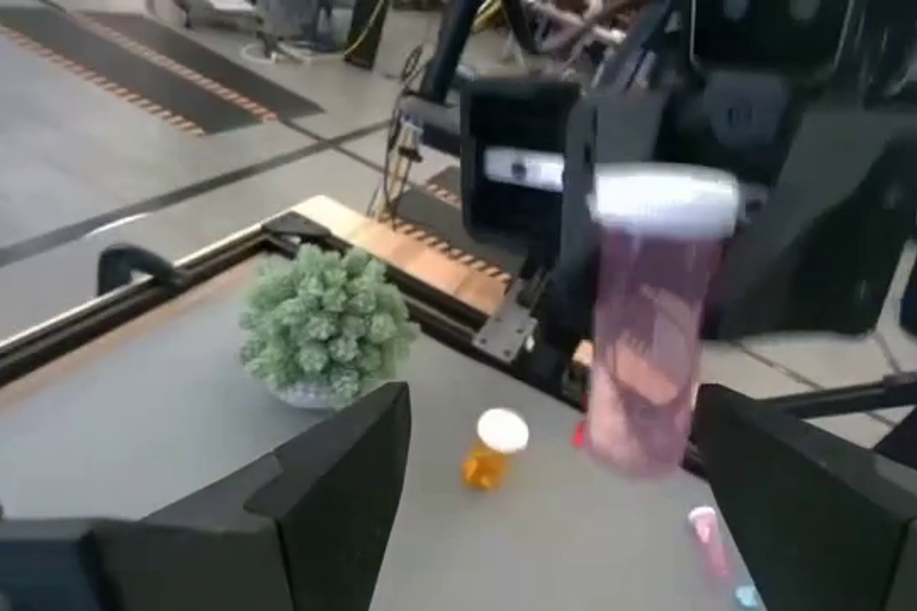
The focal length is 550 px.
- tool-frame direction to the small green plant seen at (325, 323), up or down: down
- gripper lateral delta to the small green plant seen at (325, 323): 15 cm to the left
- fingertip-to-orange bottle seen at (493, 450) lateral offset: 2 cm to the left
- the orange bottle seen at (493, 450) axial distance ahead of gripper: 30 cm
